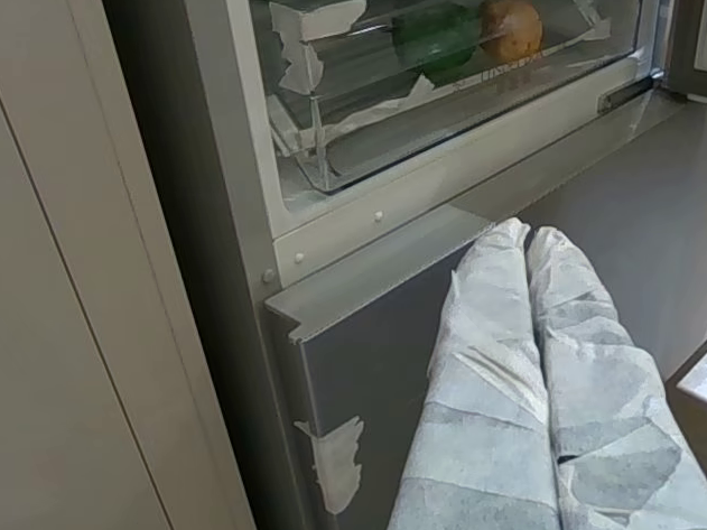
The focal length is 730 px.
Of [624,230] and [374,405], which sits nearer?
[374,405]

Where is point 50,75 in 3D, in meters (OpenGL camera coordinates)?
(-0.167, 0.105, -0.440)

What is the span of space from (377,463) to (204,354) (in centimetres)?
17.9

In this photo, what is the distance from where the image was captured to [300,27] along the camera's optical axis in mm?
507

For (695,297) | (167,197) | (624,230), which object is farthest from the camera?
(695,297)

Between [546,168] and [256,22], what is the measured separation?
12.43 inches

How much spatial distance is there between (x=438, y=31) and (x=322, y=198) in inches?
7.10

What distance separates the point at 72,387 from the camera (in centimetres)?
53.4

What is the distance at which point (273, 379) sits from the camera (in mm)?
597

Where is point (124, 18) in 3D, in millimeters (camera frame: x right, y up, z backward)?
(-139, 151, -482)

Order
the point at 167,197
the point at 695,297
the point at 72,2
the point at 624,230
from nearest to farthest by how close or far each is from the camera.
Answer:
1. the point at 72,2
2. the point at 167,197
3. the point at 624,230
4. the point at 695,297

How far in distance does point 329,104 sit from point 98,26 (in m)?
0.186

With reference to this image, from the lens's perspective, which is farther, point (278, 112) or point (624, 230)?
point (624, 230)

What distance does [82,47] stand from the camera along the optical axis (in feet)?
1.458

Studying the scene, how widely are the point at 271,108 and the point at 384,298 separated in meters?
0.161

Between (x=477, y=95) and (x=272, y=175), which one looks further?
(x=477, y=95)

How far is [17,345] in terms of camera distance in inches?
19.53

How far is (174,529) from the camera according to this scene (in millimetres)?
663

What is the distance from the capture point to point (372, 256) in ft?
1.958

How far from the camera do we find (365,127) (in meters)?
0.601

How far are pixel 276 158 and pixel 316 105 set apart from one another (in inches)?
1.93

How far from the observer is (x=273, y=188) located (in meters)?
0.549

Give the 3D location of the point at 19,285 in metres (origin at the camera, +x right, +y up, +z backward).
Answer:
(-0.202, -0.014, -0.481)
